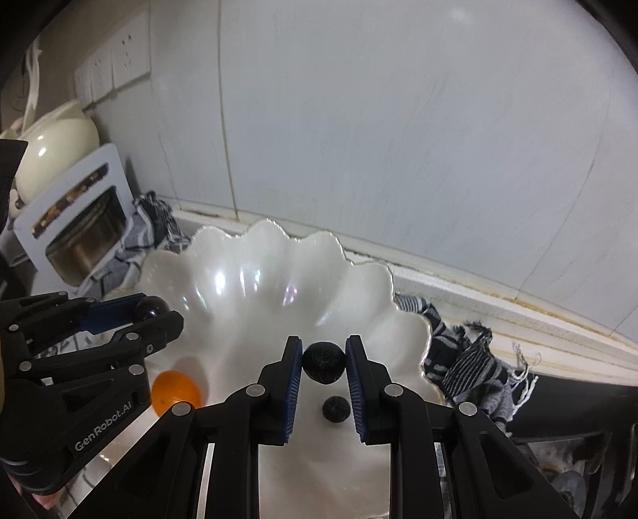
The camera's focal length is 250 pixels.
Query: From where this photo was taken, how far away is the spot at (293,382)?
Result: Roughly 3.3 inches
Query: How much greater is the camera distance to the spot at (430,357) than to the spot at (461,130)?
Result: Roughly 2.2 inches
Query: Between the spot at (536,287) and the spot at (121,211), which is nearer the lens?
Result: The spot at (536,287)
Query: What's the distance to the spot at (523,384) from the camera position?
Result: Roughly 6.9 inches
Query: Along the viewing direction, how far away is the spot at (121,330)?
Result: Roughly 3.7 inches
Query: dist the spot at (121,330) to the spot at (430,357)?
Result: Roughly 9.3 inches
